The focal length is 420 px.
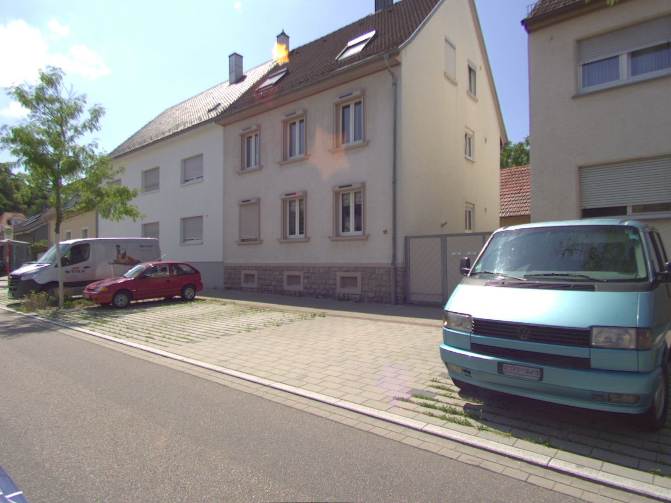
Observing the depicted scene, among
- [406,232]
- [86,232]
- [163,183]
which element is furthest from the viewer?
[86,232]

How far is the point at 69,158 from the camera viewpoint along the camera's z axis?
1191 cm

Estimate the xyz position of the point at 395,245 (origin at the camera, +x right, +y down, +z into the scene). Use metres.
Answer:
(1.77, -0.16, 12.59)

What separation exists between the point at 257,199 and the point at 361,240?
5415mm

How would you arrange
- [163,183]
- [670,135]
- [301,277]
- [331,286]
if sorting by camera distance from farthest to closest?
[163,183]
[301,277]
[331,286]
[670,135]

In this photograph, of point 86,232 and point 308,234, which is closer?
point 308,234

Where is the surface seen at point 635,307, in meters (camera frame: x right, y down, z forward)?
(2.39, 0.43, 3.48)

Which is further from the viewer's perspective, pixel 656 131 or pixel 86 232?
pixel 86 232

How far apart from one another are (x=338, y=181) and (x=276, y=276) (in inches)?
172

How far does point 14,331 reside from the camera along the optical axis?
9009 millimetres

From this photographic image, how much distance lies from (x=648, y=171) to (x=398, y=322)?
19.8ft

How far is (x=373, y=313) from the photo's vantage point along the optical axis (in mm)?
11406

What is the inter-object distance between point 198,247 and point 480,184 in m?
12.7

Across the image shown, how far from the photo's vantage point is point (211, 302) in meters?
14.5

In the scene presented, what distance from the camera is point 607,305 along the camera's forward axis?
3.56 metres

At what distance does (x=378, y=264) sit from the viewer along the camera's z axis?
13039 mm

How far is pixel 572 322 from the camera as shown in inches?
140

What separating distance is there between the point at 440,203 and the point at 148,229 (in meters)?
16.0

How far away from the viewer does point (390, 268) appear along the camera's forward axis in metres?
12.7

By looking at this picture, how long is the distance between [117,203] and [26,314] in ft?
13.7

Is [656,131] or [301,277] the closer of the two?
[656,131]

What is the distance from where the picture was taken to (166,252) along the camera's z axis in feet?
68.8

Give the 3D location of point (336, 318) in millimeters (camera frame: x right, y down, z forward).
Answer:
(3, 1642, 10553)
